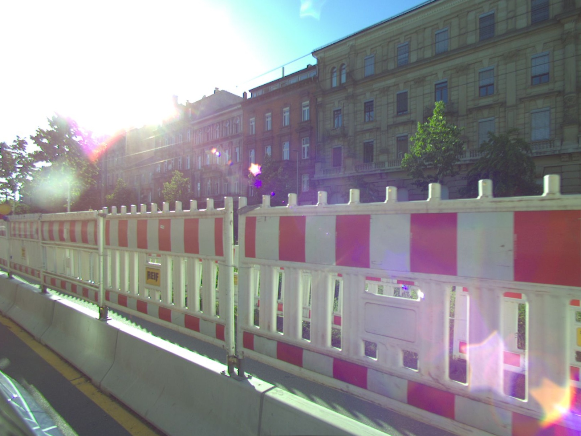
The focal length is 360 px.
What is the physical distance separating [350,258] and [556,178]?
2479 centimetres

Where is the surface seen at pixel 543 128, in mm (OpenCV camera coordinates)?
(16868, -5822, 23384)

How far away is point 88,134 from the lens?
13.6 m

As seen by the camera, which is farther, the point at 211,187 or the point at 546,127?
the point at 211,187

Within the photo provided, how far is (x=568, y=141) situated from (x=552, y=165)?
5.35 ft

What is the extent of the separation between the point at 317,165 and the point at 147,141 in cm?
5004

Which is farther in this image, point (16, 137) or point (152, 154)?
point (152, 154)

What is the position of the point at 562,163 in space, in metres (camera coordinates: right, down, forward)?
(17.29, -3.39, 22.24)

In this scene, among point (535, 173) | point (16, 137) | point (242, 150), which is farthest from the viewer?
point (242, 150)

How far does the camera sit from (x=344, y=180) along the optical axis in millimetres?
34159

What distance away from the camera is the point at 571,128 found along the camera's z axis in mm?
21703

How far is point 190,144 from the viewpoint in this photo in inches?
2130

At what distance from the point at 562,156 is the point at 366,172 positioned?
14.3 m

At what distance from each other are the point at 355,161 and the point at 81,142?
24.5 m

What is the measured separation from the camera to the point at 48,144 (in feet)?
42.7

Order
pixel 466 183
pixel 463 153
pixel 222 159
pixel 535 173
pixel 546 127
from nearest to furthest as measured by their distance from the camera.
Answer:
pixel 463 153, pixel 535 173, pixel 546 127, pixel 466 183, pixel 222 159

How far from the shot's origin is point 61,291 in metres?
8.42

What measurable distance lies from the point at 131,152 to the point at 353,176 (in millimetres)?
53805

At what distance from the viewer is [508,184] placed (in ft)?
66.8

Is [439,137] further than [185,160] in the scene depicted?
No

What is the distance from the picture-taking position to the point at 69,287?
8739mm

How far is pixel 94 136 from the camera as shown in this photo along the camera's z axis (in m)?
14.2

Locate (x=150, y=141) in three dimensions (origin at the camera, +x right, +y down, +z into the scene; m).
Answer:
(-28.15, -14.91, 74.34)
